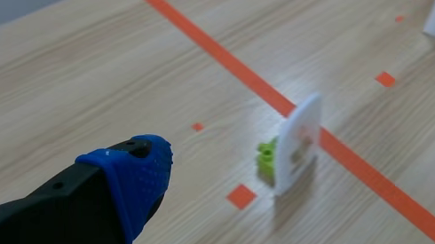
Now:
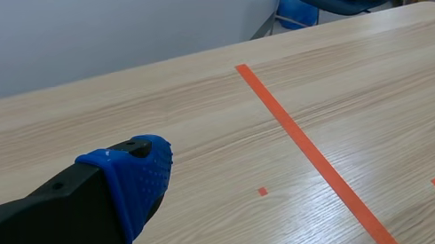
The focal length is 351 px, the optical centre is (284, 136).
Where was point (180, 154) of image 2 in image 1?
[97, 106]
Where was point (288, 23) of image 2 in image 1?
out of view
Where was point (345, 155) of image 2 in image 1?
[282, 70]
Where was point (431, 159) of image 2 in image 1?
[373, 56]
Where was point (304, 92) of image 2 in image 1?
[226, 11]
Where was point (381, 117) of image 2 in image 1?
[314, 22]
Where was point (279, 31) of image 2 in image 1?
out of view
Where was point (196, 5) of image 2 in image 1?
out of view
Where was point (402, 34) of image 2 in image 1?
out of view
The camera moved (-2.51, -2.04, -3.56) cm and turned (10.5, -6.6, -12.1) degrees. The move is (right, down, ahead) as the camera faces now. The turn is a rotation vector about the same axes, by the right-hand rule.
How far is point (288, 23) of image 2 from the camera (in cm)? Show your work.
Match in image 1: out of view, so can't triangulate
Estimated depth ≈ 211.5 cm
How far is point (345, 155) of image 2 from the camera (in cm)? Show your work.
Match in image 1: (282, 70)
Lens distortion: small
With the camera's turn undone = (282, 70) rotated by (-10.5, 6.6, 12.1) degrees = (329, 140)
Parallax in x = 329 − 345 = -16 px
Pixels from centre = 329 − 284 = 45 px
Depth = (focal length × move right − pixels from centre × move ahead) ÷ parallax = (351 × (-2.51) − 45 × (-3.56)) ÷ (-16) = (-881.01 − (-160.2)) ÷ (-16) = -720.81 ÷ (-16) = 45.1 cm
